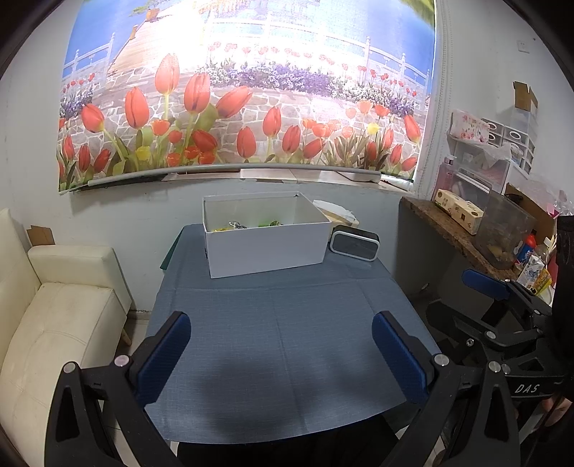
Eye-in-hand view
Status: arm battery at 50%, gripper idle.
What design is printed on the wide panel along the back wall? Red tulips and a stone wall
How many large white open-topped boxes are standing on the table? One
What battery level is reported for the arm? The arm battery is at 50%.
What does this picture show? A robot gripper with blue pads reaches over a blue-grey table holding a white box, in a room with a floral wall panel, a cream seat and a cluttered side counter.
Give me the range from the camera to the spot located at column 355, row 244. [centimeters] 58.6
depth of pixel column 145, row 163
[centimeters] 56.0
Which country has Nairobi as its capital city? Nairobi is the capital of Kenya.
